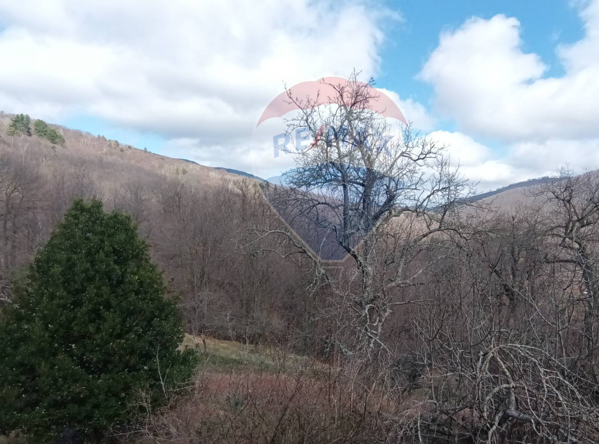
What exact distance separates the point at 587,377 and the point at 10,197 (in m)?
30.4

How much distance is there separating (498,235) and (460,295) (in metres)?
6.29

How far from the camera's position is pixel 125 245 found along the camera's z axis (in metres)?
8.13

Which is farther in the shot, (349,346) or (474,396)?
(349,346)

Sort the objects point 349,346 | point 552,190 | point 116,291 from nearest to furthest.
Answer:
1. point 116,291
2. point 349,346
3. point 552,190

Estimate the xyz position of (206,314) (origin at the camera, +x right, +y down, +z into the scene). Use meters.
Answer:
(-4.41, 4.45, 23.92)

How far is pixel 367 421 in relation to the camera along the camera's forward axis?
4.01m

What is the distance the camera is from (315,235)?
12354 millimetres

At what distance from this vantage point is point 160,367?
7742mm

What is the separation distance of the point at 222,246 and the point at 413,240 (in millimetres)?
14838

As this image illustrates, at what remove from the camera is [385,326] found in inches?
458

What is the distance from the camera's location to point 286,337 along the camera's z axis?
1418 cm

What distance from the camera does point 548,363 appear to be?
474cm

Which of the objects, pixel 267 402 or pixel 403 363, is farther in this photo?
pixel 403 363

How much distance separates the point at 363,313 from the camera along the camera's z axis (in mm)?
8898

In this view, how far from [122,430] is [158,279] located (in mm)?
2331

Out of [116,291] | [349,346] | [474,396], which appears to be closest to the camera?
[474,396]

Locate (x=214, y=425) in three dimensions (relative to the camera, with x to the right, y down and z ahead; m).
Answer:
(-0.69, 1.67, 4.12)

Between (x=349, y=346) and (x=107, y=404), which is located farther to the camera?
(x=349, y=346)

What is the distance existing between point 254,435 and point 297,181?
8226mm

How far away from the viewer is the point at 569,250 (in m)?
9.39

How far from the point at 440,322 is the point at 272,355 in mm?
1825

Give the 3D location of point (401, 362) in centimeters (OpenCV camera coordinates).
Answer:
(135, 185, 646)
